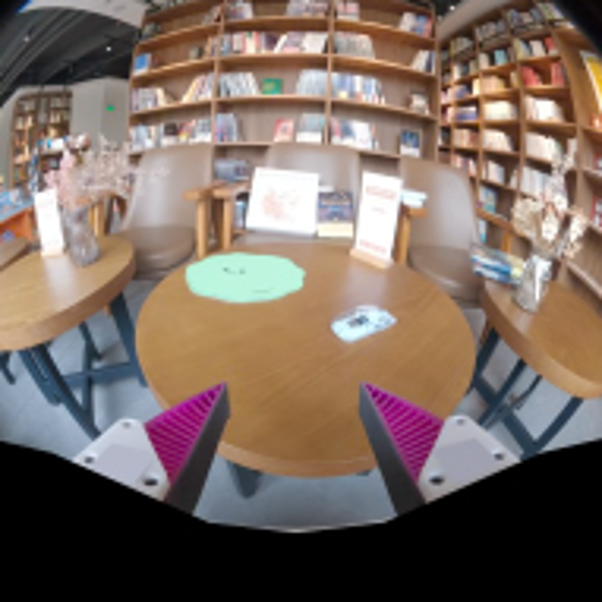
The vector from the point at (121, 379) to the round wooden table at (291, 357) has a length of 87.3 cm.
The point at (121, 379) and the round wooden table at (291, 357) differ in depth, and the closer of them is the round wooden table at (291, 357).
The point at (332, 70) and the point at (127, 272) differ in depth, and the closer of them is the point at (127, 272).
The point at (222, 360) lies at roughly 35.8 cm from the camera.
Depth comparison of the point at (212, 105) and the point at (411, 304): the farther is the point at (212, 105).
Relative to the camera, the point at (222, 272) sits at a depth of 57.3 cm.
